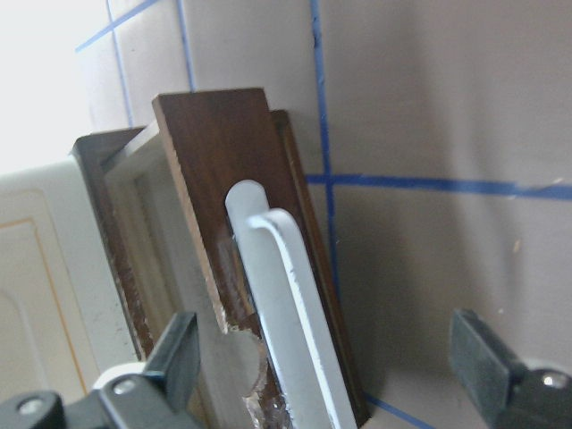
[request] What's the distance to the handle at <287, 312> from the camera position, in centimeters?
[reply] 25.7
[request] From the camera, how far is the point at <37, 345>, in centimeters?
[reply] 27.7
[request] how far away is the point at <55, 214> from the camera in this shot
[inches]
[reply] 11.5
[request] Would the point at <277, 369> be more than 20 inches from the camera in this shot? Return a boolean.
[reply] False
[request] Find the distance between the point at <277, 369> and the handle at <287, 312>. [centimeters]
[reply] 3.4
